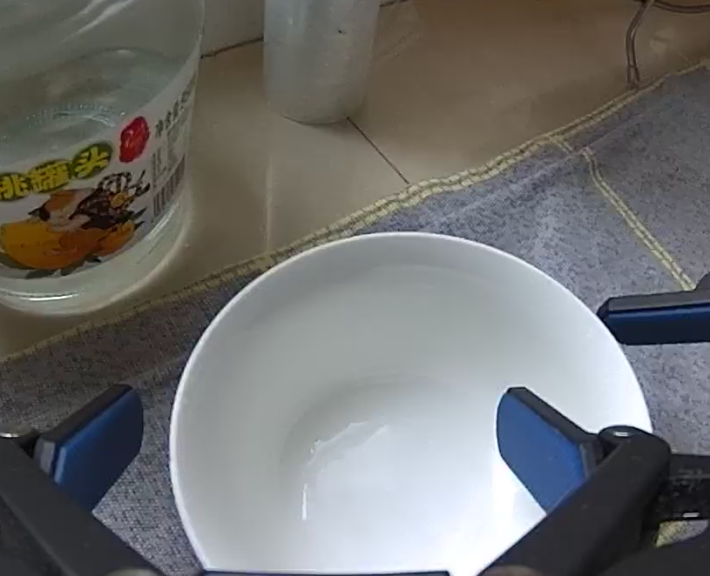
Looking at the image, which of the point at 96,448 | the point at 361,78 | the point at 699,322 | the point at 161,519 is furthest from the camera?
the point at 361,78

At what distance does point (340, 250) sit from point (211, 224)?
86 millimetres

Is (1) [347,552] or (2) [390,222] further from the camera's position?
(2) [390,222]

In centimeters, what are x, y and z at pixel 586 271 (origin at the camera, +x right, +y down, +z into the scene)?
(8.6, -0.5, 23.1)

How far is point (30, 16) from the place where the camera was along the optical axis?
12.6 cm

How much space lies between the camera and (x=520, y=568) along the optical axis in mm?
66

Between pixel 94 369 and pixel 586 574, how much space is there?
0.542 feet

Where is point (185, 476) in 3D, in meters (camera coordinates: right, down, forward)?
(-0.034, 0.039, 0.127)

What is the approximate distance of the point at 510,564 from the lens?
2.64 inches

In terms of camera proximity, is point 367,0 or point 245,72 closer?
point 367,0

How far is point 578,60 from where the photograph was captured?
0.32m

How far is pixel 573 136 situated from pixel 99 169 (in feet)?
0.69

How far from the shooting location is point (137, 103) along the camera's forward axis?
5.98 inches

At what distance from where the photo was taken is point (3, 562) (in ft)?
0.20

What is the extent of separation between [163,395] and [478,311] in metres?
0.10

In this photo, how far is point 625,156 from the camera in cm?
27.8

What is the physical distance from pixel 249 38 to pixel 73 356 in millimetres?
179

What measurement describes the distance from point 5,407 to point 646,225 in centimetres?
25.2

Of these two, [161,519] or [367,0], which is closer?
[161,519]

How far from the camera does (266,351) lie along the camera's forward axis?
0.518ft

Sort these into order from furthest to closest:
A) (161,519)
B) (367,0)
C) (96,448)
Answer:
(367,0), (161,519), (96,448)

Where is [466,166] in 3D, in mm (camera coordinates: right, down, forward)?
(47, -50, 264)

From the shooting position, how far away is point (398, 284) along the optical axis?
170 mm
